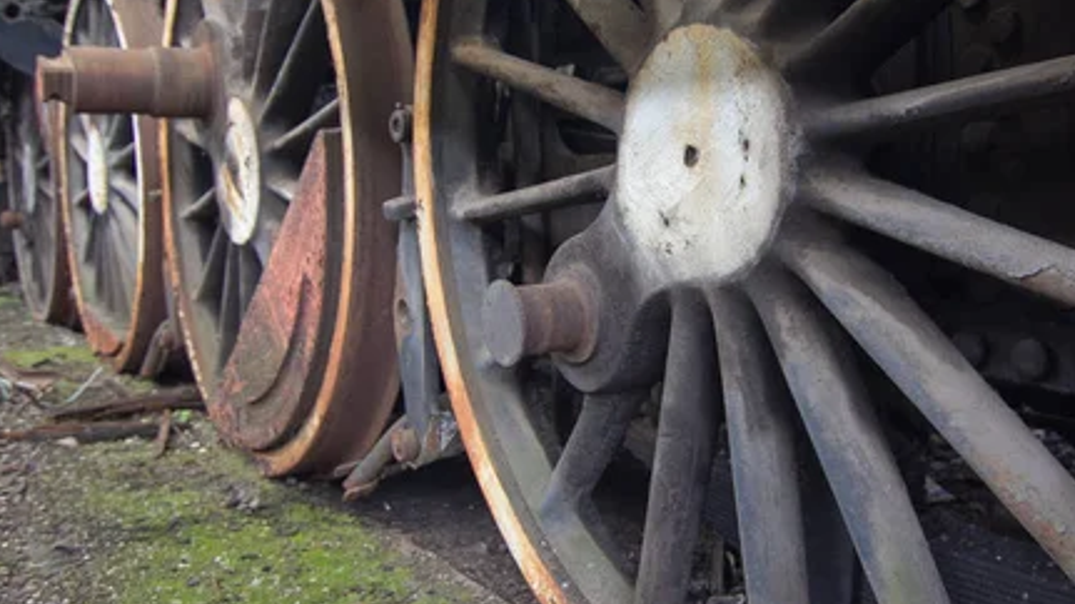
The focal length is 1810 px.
how long is the hub cap @ (704, 155) actually, not in the image
(Unit: m) Just the number.
0.39

What's the depth to the smaller train wheel @ (288, 180)? (Unit: m) Just the number.
4.39

